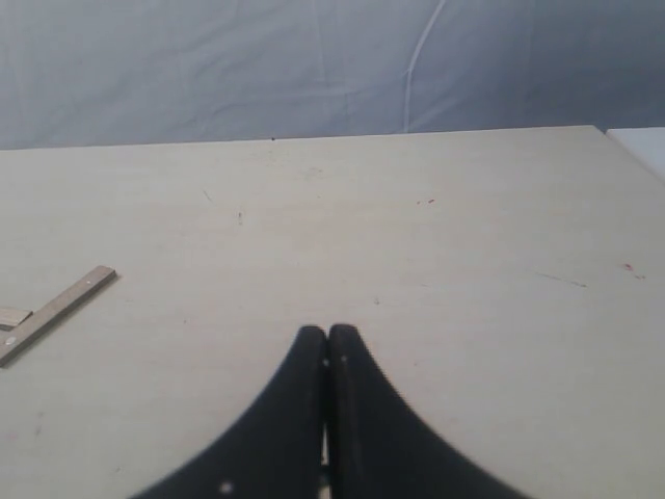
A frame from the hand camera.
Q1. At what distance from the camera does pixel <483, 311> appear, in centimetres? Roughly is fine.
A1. about 38 centimetres

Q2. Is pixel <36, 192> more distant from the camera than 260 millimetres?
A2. yes

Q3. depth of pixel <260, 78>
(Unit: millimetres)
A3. about 789 millimetres

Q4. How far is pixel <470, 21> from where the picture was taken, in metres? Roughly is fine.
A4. about 0.75 metres

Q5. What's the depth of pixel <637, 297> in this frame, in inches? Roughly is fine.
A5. about 16 inches

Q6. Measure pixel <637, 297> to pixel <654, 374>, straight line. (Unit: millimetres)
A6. about 79 millimetres

